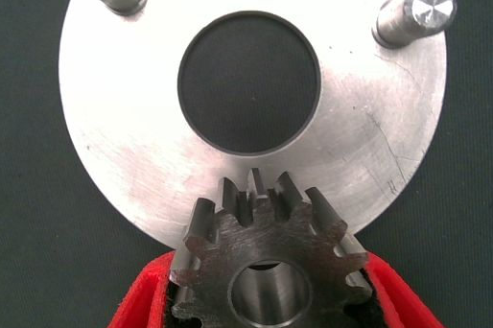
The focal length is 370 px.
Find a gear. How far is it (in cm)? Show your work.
Pixel: (260, 301)
Edge pixels: (185, 235), (354, 322)
Size in the image = sqrt((354 - 185)^2 + (322 - 235)^2) = 190 px
Actual size ≈ 4.0 cm
Distance = focal length * actual size / size in the image = 370 * 4.0 / 190 = 7.8 cm
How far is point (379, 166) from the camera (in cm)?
13.6
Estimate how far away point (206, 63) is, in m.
0.136
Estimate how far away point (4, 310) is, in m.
0.161
